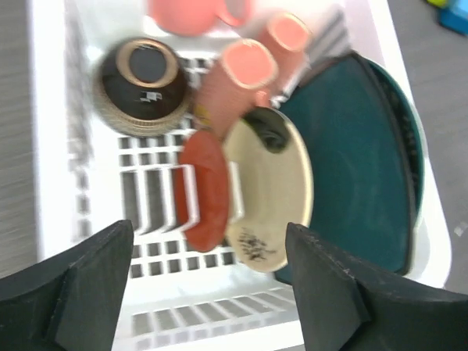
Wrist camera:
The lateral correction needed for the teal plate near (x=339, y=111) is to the right.
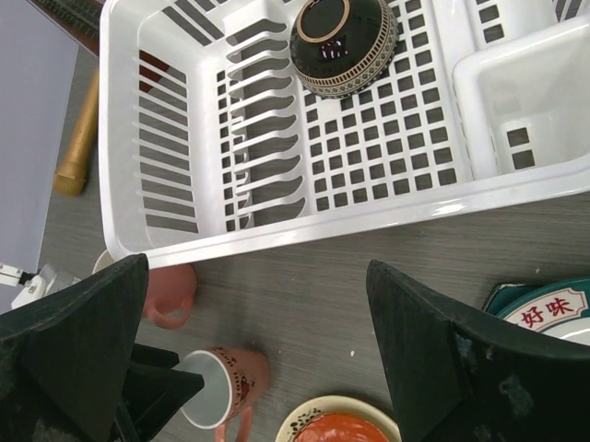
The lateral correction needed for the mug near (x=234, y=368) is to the left.
